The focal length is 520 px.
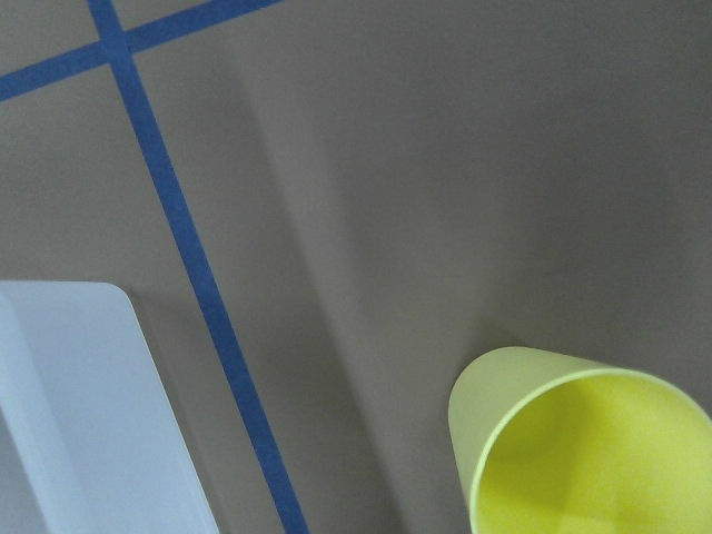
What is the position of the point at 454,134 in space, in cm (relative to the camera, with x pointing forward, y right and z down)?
(22.0, 4.2, -5.8)

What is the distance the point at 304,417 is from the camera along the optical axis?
0.225 meters

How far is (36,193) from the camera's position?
217mm

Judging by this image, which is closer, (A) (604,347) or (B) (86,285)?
(B) (86,285)

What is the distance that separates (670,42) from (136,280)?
0.818 ft

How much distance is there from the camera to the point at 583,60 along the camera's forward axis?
0.719ft

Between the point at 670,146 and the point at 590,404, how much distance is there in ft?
0.380

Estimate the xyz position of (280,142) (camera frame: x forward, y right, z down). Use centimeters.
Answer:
(21.8, -3.2, -5.4)

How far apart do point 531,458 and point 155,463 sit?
0.503ft

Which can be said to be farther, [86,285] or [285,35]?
[285,35]

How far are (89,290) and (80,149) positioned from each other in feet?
0.220

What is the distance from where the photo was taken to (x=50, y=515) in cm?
12.2

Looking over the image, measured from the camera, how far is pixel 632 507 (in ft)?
0.617

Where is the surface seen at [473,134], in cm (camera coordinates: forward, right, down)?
(22.0, 5.0, -5.8)

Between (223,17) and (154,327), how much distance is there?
0.439 ft

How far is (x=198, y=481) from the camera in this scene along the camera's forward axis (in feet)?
0.730

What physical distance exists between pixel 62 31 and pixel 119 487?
18.2 centimetres

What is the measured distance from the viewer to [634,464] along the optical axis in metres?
0.191

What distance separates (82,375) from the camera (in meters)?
0.159

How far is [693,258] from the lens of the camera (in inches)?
8.87
